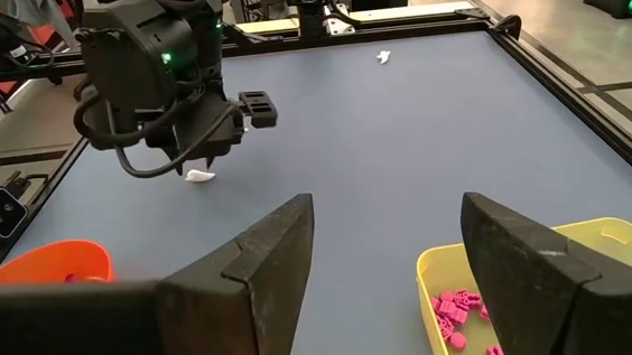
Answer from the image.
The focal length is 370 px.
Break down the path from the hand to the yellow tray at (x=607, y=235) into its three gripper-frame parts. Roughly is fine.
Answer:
21 cm to the right, 12 cm down and 17 cm forward.
